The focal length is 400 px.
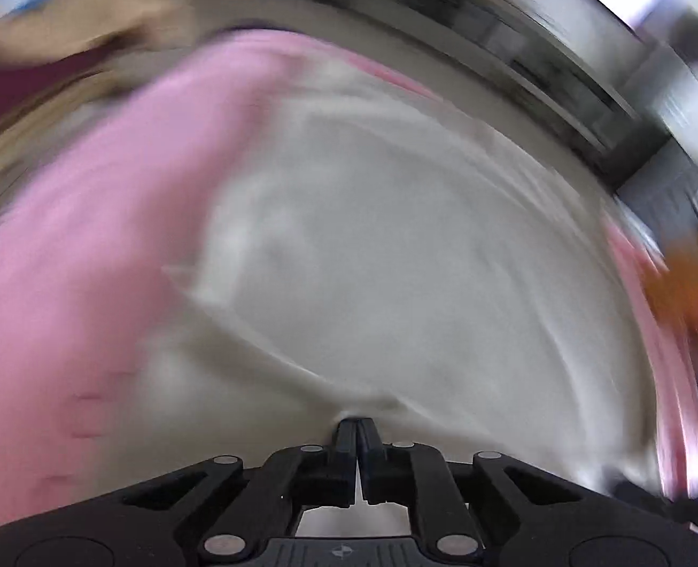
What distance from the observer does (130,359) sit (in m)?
0.142

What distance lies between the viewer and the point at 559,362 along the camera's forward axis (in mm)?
257

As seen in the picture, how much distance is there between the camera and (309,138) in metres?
0.276

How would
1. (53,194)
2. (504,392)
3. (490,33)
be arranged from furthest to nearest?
(490,33)
(504,392)
(53,194)

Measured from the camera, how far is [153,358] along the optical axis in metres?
0.146

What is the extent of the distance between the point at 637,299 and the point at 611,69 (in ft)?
6.869

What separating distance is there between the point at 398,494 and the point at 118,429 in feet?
0.350

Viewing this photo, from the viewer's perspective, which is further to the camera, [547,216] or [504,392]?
[547,216]

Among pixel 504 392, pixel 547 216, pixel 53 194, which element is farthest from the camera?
pixel 547 216

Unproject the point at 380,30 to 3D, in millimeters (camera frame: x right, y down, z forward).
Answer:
(160, -1305, 1731)

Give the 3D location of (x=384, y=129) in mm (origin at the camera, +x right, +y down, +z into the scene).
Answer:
(30, -135, 328)

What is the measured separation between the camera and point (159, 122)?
22.8 centimetres

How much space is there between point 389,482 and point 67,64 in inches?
11.36

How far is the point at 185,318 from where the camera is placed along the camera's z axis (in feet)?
0.523

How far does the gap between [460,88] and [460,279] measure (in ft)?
5.686

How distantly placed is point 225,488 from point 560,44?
7.398 ft

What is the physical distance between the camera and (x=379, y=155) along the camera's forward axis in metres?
0.299

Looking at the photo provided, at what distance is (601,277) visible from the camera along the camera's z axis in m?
0.369

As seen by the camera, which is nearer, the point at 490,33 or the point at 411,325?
the point at 411,325

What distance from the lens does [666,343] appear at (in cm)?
38.2

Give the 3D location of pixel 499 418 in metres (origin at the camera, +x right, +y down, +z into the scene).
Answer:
(0.083, 0.072, 0.198)

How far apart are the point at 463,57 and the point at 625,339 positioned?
6.592 feet

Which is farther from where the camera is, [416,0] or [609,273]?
[416,0]
